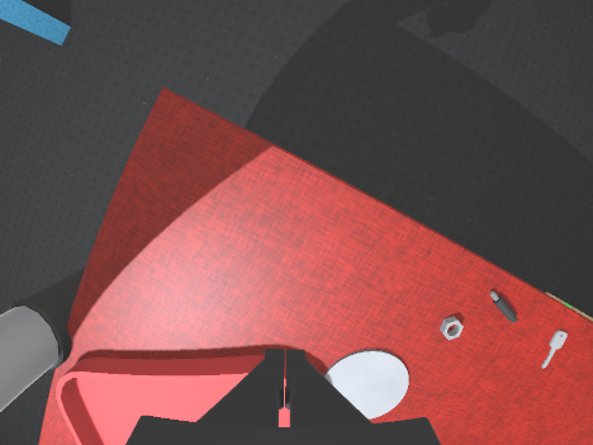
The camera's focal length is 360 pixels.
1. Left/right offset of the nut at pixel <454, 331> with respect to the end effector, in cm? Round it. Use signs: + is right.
16
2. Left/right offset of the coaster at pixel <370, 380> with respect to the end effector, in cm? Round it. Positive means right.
8
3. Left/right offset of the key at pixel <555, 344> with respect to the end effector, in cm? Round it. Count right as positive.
31
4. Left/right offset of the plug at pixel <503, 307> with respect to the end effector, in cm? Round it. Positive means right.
22
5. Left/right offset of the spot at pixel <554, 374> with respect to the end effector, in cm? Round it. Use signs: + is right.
33
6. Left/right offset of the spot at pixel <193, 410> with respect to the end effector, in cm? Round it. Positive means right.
-10
